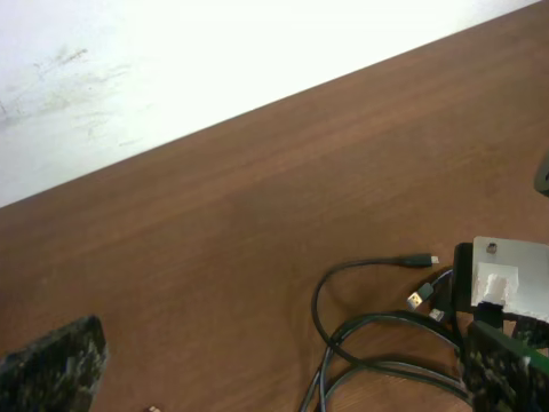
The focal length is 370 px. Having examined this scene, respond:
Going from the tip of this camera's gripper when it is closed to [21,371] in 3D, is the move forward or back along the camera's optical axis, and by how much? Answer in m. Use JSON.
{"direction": "back", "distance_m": 0.028}

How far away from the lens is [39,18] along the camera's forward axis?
427mm

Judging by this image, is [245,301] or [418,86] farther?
[418,86]

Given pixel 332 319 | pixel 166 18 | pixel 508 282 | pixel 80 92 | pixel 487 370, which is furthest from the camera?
pixel 80 92

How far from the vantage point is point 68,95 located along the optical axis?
0.50 metres

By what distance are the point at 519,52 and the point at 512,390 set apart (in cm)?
66.5

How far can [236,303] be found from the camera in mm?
414

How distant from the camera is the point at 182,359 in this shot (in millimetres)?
388

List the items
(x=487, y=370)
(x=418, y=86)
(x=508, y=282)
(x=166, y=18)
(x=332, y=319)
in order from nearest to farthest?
(x=487, y=370), (x=508, y=282), (x=332, y=319), (x=166, y=18), (x=418, y=86)

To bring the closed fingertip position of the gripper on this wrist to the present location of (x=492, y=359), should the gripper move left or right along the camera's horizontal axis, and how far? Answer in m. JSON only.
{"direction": "right", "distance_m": 0.047}

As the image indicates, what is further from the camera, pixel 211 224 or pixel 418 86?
pixel 418 86

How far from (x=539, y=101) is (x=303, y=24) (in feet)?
1.15

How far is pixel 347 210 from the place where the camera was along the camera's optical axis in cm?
45.7

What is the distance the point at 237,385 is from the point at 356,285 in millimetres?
157

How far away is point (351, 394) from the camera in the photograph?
0.34 meters

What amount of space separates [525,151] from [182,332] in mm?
470

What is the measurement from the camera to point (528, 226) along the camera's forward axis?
1.300 ft

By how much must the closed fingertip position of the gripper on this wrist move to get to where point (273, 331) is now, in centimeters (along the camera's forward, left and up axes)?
(29.1, 0.3, -9.6)

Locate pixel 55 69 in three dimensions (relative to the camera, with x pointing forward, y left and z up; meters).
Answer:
(0.470, 0.271, 0.170)

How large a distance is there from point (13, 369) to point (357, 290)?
1.180 ft

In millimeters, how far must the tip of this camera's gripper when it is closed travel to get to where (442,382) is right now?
299

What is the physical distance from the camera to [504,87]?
0.53 m

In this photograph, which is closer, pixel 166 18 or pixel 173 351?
pixel 173 351

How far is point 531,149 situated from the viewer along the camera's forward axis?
455 millimetres

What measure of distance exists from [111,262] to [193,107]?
0.26 meters

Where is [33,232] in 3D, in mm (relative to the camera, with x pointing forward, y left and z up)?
(540, 342, -38)

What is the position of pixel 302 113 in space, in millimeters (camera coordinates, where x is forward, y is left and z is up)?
(581, -45, 144)
